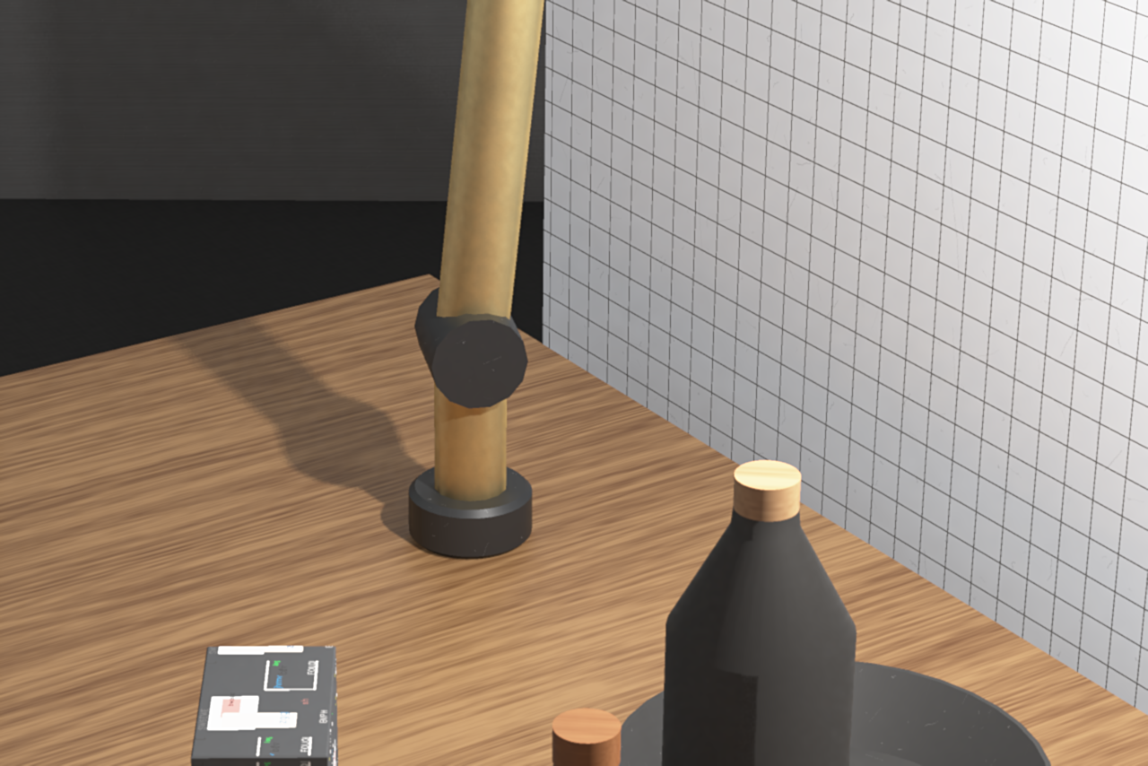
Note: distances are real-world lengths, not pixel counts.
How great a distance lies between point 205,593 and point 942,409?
0.516 metres

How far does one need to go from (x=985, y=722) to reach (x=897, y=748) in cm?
5.7

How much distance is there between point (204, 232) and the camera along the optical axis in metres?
4.980

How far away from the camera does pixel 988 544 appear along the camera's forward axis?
214.5 centimetres

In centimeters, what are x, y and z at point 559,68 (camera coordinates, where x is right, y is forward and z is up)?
(-1.1, 245.9, 24.1)

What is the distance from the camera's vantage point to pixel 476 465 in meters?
2.024

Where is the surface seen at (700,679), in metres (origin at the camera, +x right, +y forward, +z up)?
(0.057, 1.450, -0.134)

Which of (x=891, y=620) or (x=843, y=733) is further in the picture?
(x=891, y=620)

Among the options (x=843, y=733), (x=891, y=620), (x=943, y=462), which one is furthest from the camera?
(x=943, y=462)

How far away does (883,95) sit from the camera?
6.994 ft

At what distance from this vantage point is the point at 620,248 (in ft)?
8.018

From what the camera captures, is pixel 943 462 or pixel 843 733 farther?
pixel 943 462

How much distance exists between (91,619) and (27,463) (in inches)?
8.99

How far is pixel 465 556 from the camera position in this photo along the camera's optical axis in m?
2.032

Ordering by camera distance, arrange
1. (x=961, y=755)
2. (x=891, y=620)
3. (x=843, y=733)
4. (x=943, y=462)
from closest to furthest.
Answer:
(x=843, y=733) < (x=961, y=755) < (x=891, y=620) < (x=943, y=462)

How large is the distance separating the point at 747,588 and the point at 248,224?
11.933ft

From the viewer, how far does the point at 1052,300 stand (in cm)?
203.5

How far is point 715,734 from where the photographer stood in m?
1.456

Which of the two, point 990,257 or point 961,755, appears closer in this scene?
point 961,755

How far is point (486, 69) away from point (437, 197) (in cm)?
320.2

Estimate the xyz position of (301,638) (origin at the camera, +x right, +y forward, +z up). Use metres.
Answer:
(-0.165, 1.940, -0.154)

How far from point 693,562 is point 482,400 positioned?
17.4 cm

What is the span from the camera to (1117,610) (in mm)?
2049
